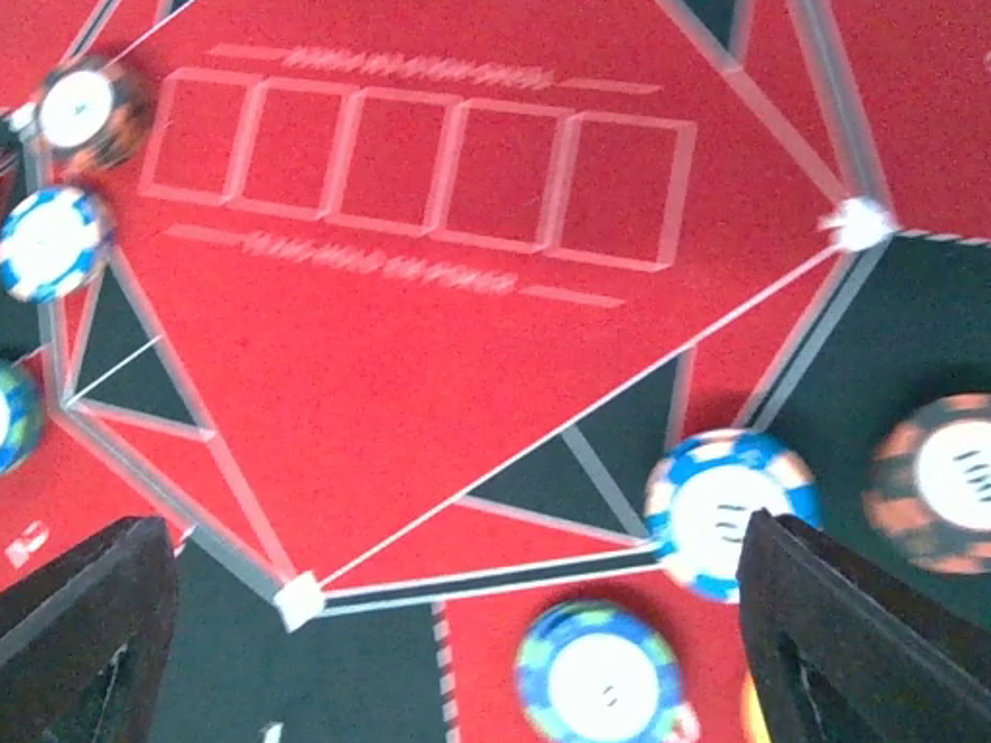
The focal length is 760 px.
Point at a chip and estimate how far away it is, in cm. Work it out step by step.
Location: (964, 492)
Opposite edges: (964, 395), (964, 573)
Apparent size = 573 − 395 = 178 px
Physical size ≈ 4.4 cm
Distance = focal length × physical size / apparent size = 760 × 4.4 / 178 = 18.8 cm
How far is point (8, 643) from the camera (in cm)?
6.2
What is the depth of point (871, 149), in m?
0.217
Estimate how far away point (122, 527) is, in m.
0.086
